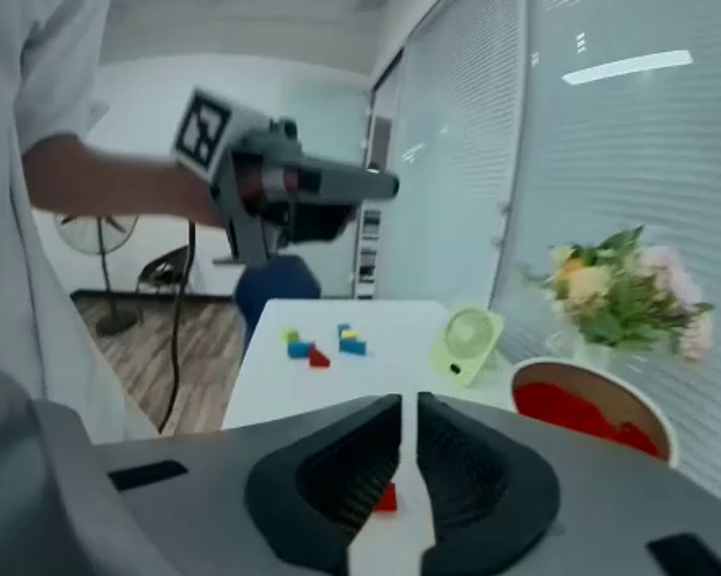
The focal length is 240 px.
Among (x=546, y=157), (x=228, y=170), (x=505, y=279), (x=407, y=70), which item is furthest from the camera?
(x=407, y=70)

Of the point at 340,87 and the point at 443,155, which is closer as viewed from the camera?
the point at 443,155

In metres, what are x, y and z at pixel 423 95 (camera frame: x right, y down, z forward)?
(0.282, -0.971, 0.998)

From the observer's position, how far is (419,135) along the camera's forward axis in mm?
1058

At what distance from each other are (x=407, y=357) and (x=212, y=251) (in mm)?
2428

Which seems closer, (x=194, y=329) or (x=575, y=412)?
(x=575, y=412)

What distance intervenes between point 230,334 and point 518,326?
211.4cm

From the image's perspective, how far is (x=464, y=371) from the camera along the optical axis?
45.5 centimetres

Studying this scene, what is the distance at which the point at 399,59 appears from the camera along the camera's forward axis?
1422 mm

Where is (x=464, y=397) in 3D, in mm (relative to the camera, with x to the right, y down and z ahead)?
(190, 213, 420)

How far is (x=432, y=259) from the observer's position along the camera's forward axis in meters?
0.954

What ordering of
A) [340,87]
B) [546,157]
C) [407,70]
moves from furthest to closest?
[340,87], [407,70], [546,157]

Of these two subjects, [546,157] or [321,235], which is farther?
[546,157]

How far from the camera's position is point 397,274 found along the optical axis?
1.314 m

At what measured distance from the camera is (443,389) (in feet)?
1.458

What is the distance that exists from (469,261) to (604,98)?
0.568 meters

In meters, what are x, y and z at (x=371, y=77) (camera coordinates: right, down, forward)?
(0.025, -2.058, 1.949)

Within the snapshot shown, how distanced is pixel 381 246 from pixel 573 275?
137.9 cm

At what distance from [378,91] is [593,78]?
2.248 metres

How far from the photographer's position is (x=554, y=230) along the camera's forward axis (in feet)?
1.406

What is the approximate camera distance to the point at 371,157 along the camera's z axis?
221.2 centimetres

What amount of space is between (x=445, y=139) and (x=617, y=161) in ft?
2.269

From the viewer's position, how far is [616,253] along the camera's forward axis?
201 mm
